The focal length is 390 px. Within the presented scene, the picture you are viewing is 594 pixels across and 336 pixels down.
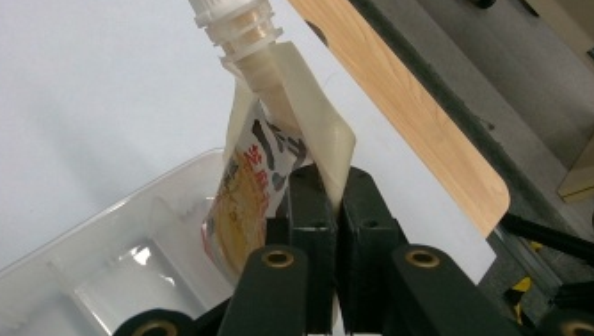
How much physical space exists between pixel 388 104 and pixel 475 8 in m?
1.513

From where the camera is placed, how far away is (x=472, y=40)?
59.03 inches

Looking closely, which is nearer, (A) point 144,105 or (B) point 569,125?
(A) point 144,105

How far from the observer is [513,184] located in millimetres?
1267

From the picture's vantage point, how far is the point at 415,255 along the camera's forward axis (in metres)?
0.073

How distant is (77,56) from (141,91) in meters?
0.047

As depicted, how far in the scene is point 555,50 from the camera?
5.585ft

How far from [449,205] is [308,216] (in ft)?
0.892

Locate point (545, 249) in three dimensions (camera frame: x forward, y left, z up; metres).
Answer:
(1.196, -0.769, -0.255)

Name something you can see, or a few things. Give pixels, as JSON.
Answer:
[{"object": "clear plastic tub", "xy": [50, 299]}, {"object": "spouted sauce pouch", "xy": [267, 148]}]

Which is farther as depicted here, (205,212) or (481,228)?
(481,228)

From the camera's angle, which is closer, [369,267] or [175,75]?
[369,267]

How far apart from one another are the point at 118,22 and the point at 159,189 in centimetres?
15.2

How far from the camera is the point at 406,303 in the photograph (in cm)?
6.4

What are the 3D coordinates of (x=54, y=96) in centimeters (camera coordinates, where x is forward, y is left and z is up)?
(24.0, 15.3, 4.5)

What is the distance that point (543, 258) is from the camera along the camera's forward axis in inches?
46.16

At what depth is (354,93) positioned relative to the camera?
334 mm

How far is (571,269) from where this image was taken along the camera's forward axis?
1202mm
